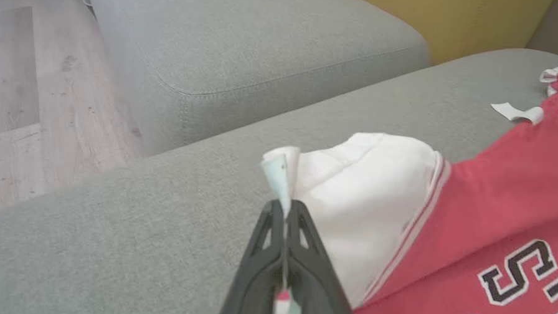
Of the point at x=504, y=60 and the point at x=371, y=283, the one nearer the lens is the point at x=371, y=283.
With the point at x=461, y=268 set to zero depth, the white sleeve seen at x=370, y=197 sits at -5 cm.
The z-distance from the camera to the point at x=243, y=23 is 54 cm.
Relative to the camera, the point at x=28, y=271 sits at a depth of 19 cm.
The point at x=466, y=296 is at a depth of 17 cm.
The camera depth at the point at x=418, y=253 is 18 cm.
